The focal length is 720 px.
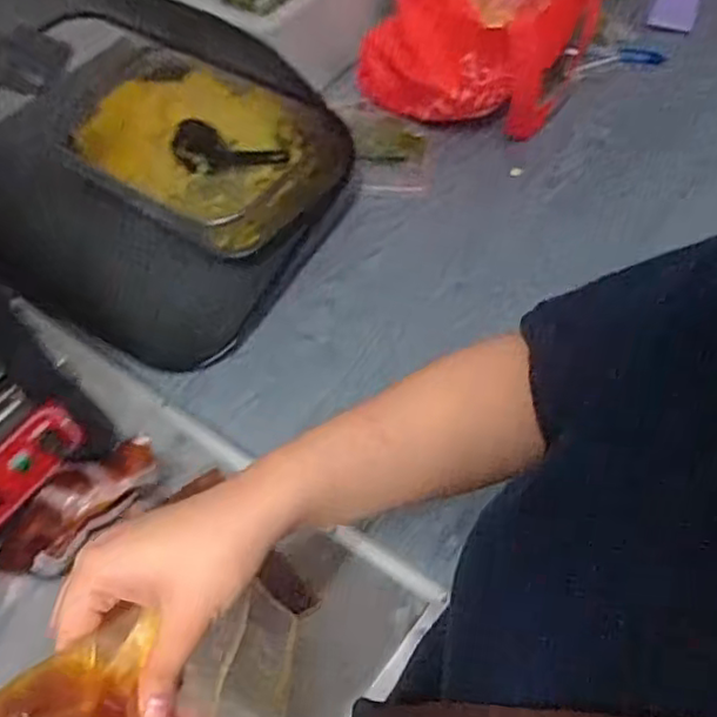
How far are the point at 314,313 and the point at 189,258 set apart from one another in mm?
148

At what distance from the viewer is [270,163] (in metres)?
0.88

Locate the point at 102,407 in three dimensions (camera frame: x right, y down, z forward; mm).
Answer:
(-243, 50, 691)

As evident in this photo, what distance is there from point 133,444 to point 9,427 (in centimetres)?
9.9

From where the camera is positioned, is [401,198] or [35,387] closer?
[35,387]

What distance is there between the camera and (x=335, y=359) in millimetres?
742

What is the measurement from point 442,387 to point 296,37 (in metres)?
0.71

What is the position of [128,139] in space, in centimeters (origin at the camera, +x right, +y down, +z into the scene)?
(-26.3, -24.2, 88.9)

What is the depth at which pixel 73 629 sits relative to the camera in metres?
0.30

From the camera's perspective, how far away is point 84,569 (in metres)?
0.31

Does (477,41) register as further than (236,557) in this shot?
Yes

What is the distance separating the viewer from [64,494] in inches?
21.99

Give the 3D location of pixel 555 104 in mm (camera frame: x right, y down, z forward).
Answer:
(234, -292, 909)

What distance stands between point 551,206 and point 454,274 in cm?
17.1

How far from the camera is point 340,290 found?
0.77 meters

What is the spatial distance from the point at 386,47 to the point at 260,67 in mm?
173

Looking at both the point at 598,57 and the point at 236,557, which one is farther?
the point at 598,57

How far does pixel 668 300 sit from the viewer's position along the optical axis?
0.36 m

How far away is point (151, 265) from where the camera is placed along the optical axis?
0.79 m

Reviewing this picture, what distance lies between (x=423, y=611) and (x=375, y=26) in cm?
73.8

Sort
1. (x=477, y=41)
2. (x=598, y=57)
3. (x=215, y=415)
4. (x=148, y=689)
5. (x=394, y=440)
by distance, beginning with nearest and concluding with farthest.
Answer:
(x=148, y=689) → (x=394, y=440) → (x=215, y=415) → (x=477, y=41) → (x=598, y=57)

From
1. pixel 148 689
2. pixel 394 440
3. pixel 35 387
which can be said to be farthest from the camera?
pixel 35 387

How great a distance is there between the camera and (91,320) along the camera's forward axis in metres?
0.77
